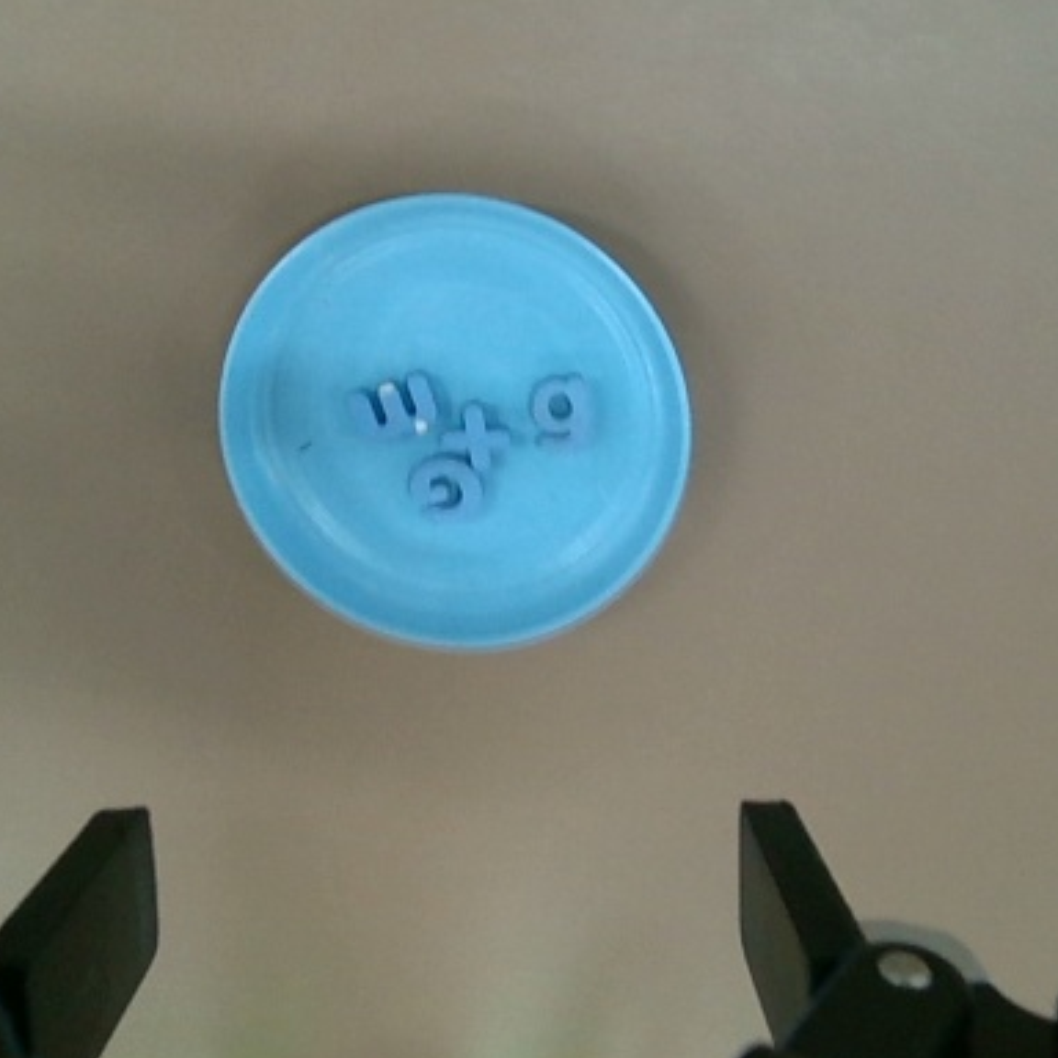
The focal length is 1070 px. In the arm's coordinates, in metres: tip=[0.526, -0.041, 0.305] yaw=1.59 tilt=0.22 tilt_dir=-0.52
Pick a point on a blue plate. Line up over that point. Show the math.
Blue plate: at (458, 428)
Going straight down, the gripper lands at: (564, 364)
Error right in the image ≈ -0.046 m
Error up in the image ≈ -0.029 m
Image right, in the arm's axes = (cos(yaw), sin(yaw)) = (cos(1.59), sin(1.59)) = (-0.019, 1.000)
Image up, in the arm's axes = (-sin(yaw), cos(yaw)) = (-1.000, -0.019)
Move = error right × image right + error up × image up = -0.046 × (-0.019, 1.000) + (-0.029) × (-1.000, -0.019) = (0.030, -0.045) m
Target = tip + move = (0.526, -0.041) + (0.030, -0.045) = (0.556, -0.086) m
Distance to move = √(0.030² + (-0.045)²) = 0.054 m
Lined up before the move (within 0.02 m)? 0.054 ≥ 0.02, so no
